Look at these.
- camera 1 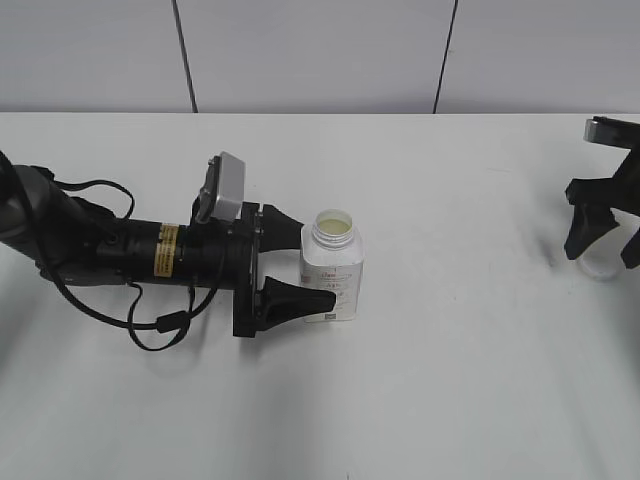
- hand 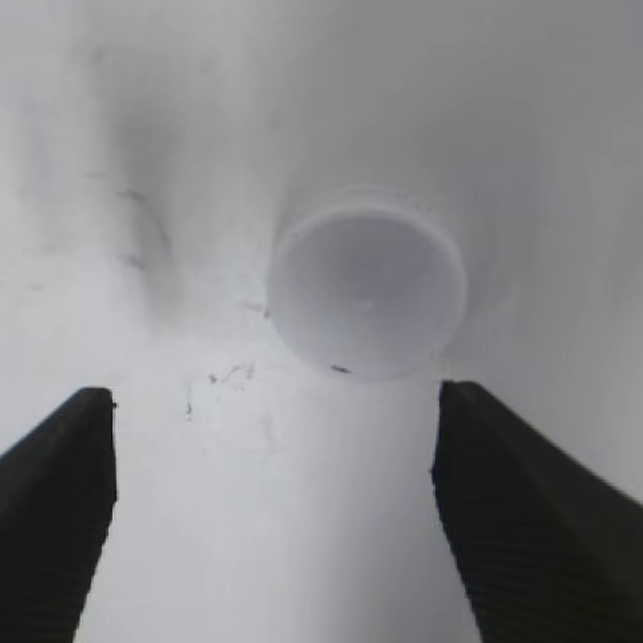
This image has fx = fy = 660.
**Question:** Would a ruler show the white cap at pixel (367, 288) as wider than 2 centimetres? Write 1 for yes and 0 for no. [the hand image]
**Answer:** 1

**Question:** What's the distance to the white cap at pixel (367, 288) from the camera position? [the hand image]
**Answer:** approximately 12.8 centimetres

